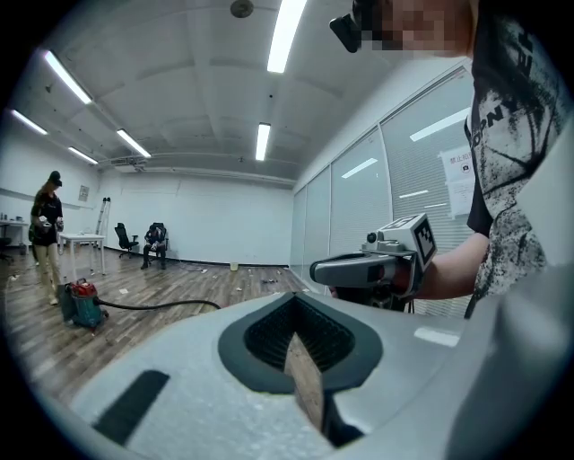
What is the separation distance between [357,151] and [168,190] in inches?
203.51

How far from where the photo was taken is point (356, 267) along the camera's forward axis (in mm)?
146

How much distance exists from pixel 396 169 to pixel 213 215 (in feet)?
14.38

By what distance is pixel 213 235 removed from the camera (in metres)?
3.80

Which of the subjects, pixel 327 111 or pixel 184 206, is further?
pixel 184 206

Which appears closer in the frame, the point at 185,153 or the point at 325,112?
the point at 325,112

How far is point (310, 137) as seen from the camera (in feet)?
10.28

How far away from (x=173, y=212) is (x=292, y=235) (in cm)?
385.8

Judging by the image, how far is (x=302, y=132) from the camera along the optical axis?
2998 mm

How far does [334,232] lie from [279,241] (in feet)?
8.23

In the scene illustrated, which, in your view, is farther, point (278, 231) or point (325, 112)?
point (278, 231)

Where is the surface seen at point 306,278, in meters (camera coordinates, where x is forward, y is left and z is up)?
(2.928, -0.341, -1.096)

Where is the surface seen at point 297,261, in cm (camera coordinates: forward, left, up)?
(359.8, -17.0, -86.1)

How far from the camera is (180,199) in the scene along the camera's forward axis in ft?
11.59

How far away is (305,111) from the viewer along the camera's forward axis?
2.38 metres

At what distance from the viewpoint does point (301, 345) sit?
114.0 centimetres

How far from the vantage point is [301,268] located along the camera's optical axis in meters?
3.24
